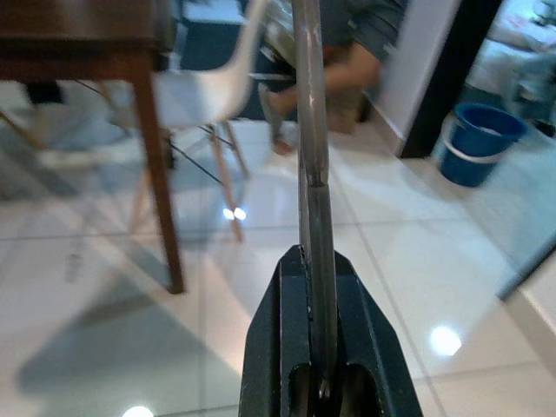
Which is closer to where the photo was taken from, the spot at x=147, y=132 or the spot at x=140, y=375?
1) the spot at x=140, y=375
2) the spot at x=147, y=132
Answer: 2)
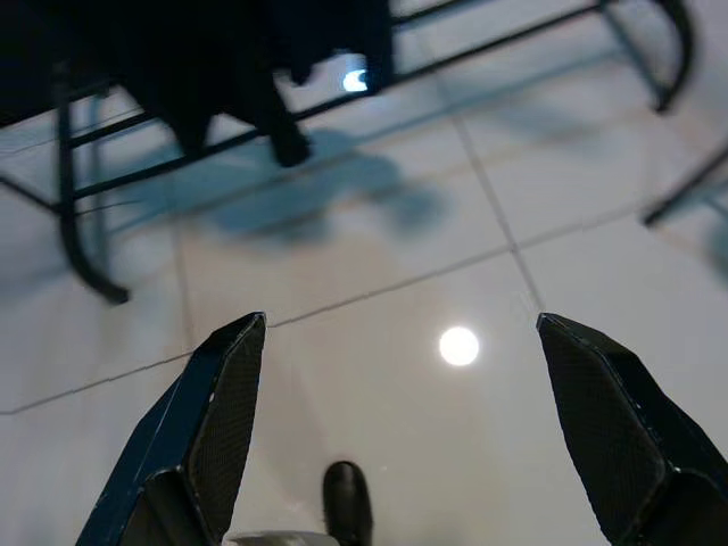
Which is closer to where the photo was taken from, the spot at x=110, y=192 or the spot at x=354, y=291?
1) the spot at x=354, y=291
2) the spot at x=110, y=192
Answer: 1)
